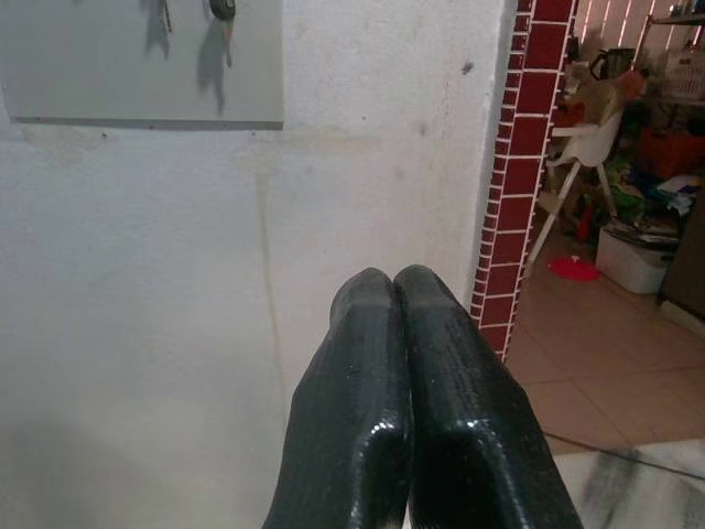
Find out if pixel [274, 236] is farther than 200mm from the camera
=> Yes
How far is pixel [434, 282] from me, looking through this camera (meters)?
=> 0.088m
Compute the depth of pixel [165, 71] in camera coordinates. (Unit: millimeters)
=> 494mm
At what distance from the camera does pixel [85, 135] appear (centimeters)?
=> 51.2cm
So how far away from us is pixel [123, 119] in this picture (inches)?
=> 20.1in
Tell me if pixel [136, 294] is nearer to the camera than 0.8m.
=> Yes
